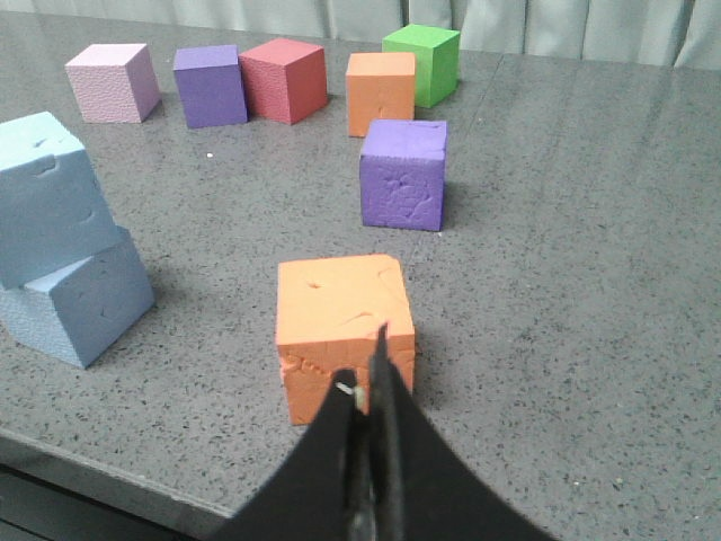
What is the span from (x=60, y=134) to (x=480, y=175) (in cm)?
31.6

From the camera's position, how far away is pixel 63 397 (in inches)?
11.92

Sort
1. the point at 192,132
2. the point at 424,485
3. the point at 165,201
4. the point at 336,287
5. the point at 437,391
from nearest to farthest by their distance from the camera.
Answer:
1. the point at 424,485
2. the point at 336,287
3. the point at 437,391
4. the point at 165,201
5. the point at 192,132

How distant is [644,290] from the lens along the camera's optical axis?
0.355 meters

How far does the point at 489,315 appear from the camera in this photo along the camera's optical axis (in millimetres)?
341

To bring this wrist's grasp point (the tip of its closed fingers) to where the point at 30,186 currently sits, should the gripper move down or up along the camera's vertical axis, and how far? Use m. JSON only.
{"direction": "up", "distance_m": 0.066}

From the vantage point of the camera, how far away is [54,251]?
11.28 inches

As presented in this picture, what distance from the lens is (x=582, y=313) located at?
13.38 inches

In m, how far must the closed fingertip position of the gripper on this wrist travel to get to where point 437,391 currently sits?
0.189

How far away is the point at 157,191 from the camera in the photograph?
46.8cm

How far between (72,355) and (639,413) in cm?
30.3

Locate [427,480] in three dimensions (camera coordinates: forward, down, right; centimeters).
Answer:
(7.3, 2.9, 0.9)

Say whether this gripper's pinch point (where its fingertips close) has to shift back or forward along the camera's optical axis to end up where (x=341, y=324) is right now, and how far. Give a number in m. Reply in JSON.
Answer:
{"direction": "forward", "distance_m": 0.140}

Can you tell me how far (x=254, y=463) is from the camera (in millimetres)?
268

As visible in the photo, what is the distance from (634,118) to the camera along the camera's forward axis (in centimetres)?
54.7

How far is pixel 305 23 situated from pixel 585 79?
0.382m

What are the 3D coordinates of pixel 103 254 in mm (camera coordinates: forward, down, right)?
(306, -2, -139)

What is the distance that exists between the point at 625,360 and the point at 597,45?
19.45 inches

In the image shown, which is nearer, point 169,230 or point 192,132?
point 169,230

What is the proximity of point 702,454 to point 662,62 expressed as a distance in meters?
0.544

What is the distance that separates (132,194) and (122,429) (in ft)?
0.777

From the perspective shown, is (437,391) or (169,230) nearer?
(437,391)

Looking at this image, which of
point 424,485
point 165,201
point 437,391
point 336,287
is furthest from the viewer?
point 165,201

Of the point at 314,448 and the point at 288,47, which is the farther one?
the point at 288,47

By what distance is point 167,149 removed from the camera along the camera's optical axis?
52.5 centimetres

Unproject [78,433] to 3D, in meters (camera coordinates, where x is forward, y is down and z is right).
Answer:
(0.285, 0.089, -0.142)

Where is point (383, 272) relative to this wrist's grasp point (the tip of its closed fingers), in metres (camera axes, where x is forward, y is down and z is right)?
(0.168, -0.024, 0.011)
